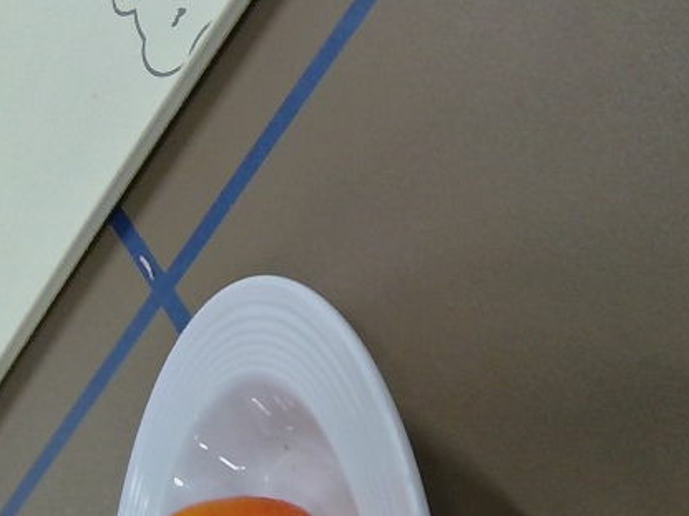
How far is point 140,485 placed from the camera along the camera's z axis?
0.28 metres

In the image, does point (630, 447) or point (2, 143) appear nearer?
point (630, 447)

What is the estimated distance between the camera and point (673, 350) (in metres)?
0.20

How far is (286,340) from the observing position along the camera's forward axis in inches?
8.31

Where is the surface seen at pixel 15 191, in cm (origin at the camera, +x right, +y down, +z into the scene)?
(-18.3, -3.7, 43.0)

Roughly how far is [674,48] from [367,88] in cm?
11.0

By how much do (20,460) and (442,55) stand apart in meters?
0.28

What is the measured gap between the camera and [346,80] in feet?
0.97

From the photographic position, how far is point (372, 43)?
0.29 m

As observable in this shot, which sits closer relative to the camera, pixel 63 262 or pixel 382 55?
pixel 382 55

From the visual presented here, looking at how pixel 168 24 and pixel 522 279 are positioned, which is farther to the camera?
pixel 168 24

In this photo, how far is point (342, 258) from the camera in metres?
0.28

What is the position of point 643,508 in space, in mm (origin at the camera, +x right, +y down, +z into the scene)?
(79, 66, 201)

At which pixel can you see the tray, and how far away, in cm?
[24, 133], 43.6 cm

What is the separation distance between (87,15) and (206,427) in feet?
0.88

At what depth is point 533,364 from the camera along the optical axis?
0.745ft

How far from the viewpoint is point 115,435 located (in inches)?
13.37

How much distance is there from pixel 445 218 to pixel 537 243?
34mm
